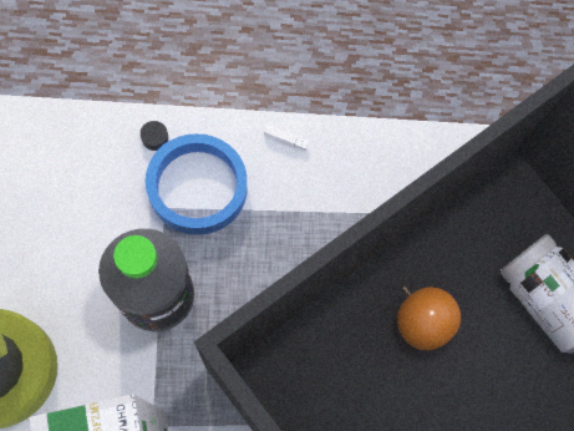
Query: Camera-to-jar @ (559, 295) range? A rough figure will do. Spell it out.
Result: Sixty-nine centimetres
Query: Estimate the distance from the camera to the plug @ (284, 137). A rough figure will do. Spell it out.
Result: Seventy-eight centimetres
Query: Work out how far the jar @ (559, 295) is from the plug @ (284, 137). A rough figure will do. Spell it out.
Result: Thirty-one centimetres
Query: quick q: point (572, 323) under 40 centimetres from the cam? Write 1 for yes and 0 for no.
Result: 0
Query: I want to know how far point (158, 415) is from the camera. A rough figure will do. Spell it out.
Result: Sixty-four centimetres
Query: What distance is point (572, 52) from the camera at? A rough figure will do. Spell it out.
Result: One hundred seventy-eight centimetres
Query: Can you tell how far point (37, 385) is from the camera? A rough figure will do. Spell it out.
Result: Sixty-seven centimetres
